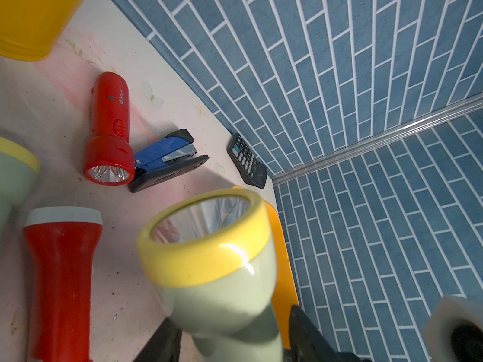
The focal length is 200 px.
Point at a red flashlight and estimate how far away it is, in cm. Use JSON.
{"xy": [108, 159], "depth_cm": 19.5}
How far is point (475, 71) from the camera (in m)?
0.522
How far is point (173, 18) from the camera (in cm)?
37.7
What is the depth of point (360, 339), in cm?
58.1
